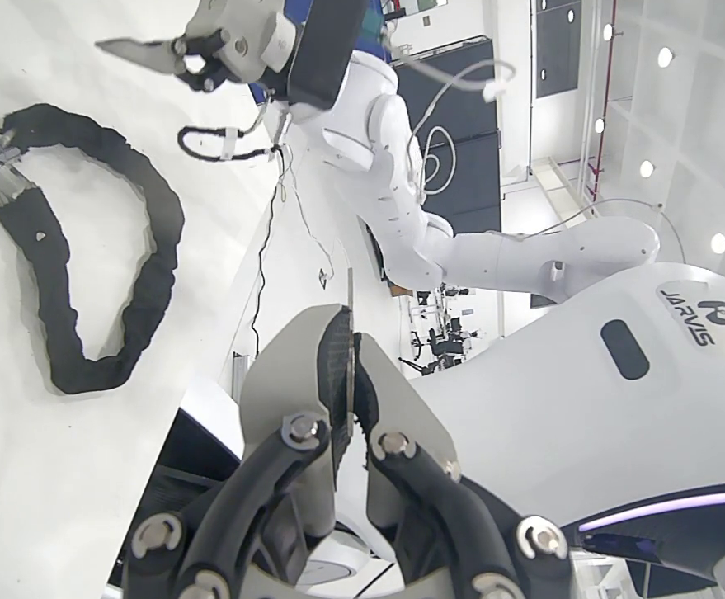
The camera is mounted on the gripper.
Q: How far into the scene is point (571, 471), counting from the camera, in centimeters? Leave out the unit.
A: 33.6
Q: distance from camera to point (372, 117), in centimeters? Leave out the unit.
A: 39.4
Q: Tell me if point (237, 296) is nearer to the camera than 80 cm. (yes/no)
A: no
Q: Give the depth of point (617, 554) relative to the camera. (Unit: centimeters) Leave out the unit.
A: 34.4
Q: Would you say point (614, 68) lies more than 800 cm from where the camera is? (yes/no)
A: no
